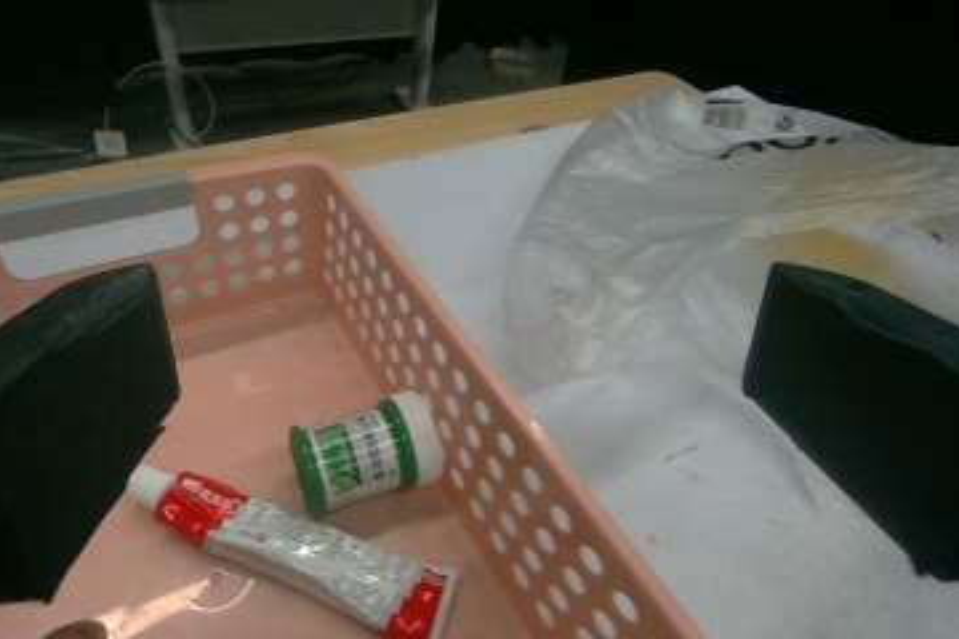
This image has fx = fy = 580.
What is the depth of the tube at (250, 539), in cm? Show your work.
Physical span ≈ 12.9 cm
Edges: (135, 496), (447, 613)
Span in pixels = √((447 - 135)² + (613 - 496)²) = 333 px
Distance = focal length × physical span / span in pixels = 580 × 12.9 / 333 = 22.5 cm
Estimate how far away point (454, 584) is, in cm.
22.4
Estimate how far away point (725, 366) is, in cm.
33.0
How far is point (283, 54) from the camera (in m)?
1.657
